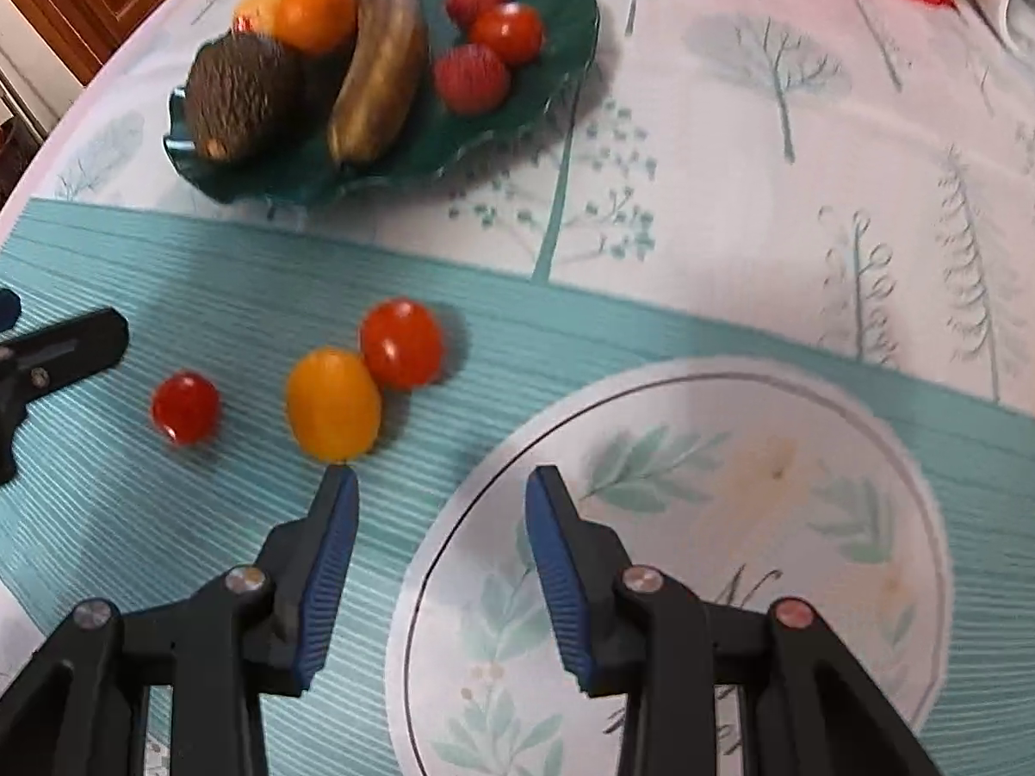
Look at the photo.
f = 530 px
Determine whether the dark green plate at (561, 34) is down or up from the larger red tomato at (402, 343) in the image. up
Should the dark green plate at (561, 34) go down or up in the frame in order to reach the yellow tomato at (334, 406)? down
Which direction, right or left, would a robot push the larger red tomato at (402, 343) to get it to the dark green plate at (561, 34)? right
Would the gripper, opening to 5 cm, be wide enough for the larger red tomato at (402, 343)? yep
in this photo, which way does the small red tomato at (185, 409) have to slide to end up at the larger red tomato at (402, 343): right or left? right
